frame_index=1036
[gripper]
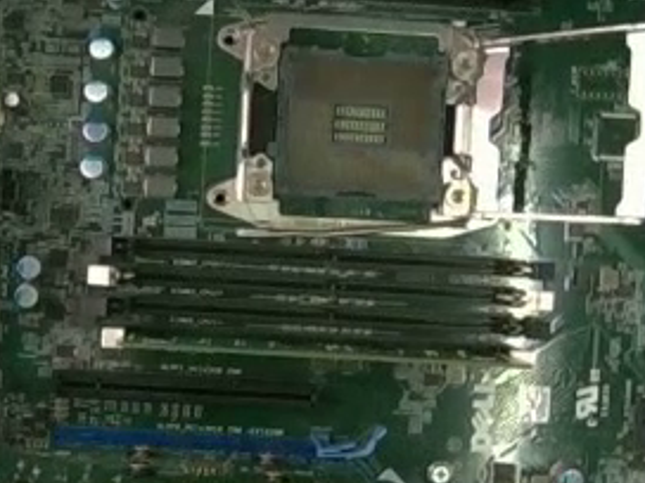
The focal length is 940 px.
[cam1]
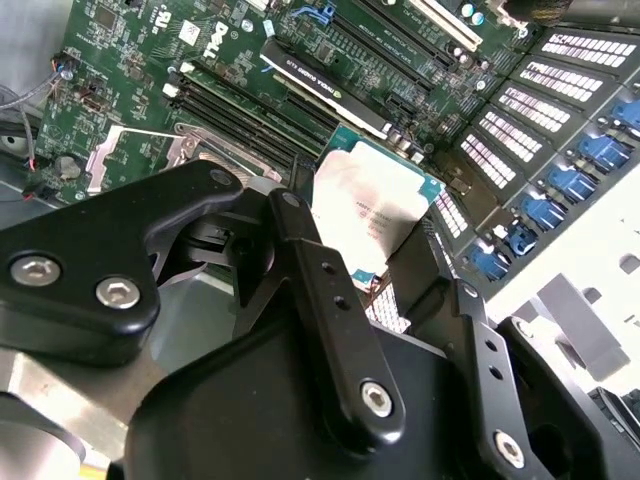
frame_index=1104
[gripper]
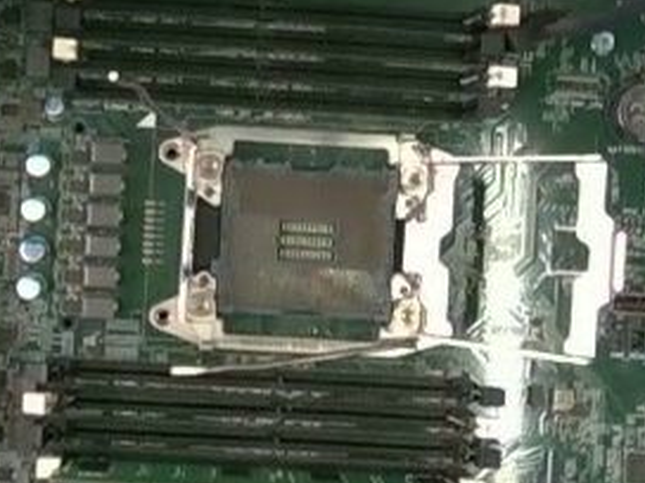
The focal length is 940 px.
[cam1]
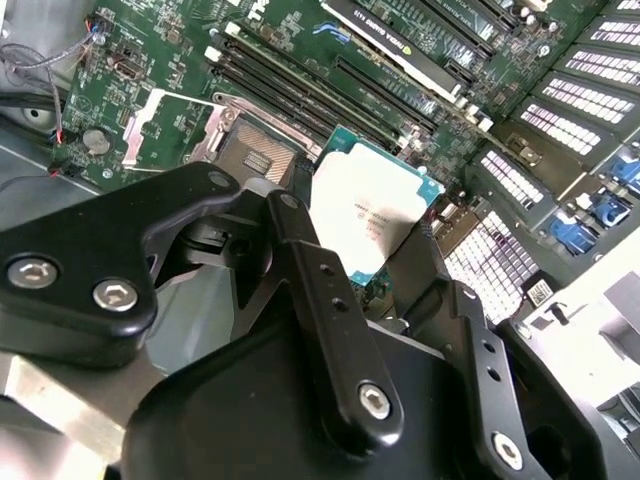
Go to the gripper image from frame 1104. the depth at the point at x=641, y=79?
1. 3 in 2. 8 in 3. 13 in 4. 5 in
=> 3
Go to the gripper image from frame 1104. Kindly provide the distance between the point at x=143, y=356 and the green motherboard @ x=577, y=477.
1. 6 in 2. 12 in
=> 1
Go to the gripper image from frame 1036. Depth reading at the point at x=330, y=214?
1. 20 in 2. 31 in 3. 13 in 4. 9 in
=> 3
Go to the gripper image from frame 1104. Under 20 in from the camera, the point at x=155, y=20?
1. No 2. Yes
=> 2
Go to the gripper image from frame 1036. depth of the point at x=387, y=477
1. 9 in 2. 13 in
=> 2
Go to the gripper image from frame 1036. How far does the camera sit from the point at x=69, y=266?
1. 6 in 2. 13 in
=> 2
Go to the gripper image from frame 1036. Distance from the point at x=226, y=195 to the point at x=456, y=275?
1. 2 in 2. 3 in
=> 2
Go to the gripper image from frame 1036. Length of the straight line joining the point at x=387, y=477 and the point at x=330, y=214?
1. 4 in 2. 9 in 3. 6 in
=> 1
